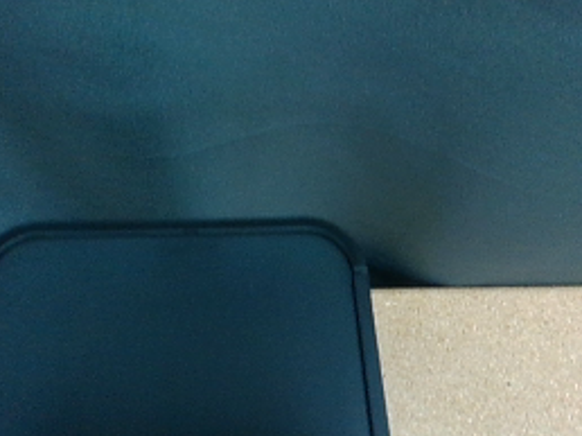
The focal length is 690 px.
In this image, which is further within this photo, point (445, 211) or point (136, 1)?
point (445, 211)

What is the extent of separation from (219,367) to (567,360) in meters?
0.414

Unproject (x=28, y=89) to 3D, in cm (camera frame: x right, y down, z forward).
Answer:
(-11.7, -5.8, 31.3)

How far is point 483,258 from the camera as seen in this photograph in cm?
49.4

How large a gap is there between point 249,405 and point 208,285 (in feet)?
0.125

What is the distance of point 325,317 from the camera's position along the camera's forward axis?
212mm

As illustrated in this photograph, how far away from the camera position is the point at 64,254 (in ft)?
0.697

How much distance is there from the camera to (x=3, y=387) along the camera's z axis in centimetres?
19.3

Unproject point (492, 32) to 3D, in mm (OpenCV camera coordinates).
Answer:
(84, -77, 284)

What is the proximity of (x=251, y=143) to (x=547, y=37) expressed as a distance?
0.160 meters

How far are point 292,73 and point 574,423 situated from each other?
35.9 centimetres

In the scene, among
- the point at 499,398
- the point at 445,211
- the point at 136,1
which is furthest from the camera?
the point at 499,398

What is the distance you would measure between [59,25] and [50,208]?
17.7 cm

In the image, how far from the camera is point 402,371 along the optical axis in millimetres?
518

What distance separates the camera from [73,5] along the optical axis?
0.265 meters

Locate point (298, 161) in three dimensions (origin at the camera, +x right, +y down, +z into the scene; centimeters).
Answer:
(0.5, -3.3, 39.9)

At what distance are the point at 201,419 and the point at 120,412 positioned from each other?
0.022 metres

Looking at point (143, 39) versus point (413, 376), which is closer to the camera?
point (143, 39)

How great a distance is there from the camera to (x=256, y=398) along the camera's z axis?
199 millimetres

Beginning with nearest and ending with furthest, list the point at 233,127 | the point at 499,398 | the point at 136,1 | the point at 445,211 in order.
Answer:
the point at 136,1
the point at 233,127
the point at 445,211
the point at 499,398

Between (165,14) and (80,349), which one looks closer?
(80,349)

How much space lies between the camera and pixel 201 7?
27.4 cm

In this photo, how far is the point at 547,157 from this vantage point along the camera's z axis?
0.351 meters
